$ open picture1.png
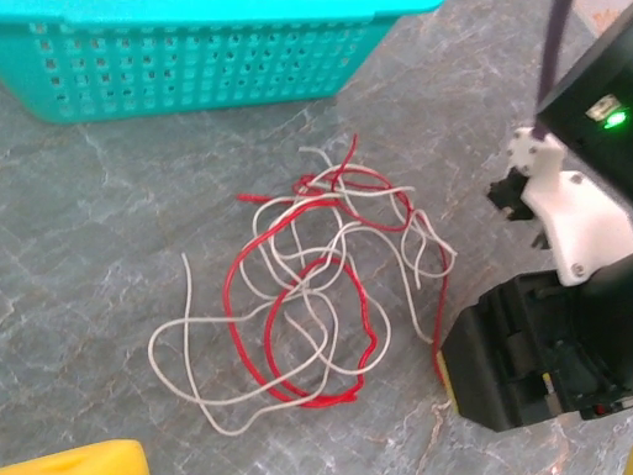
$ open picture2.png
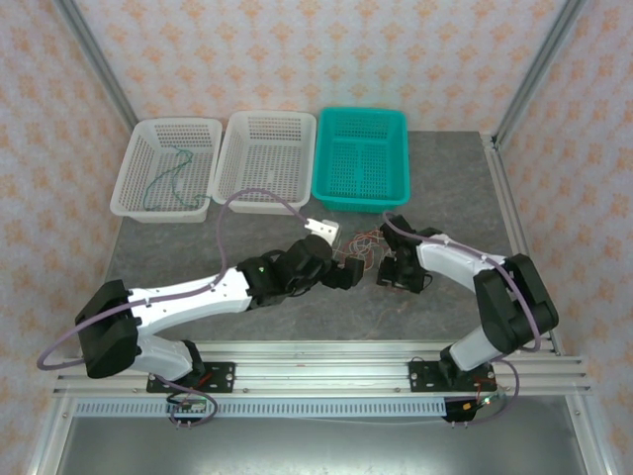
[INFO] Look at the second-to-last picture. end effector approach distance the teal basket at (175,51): 19.8 centimeters
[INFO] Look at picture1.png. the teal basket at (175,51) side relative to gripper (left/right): left
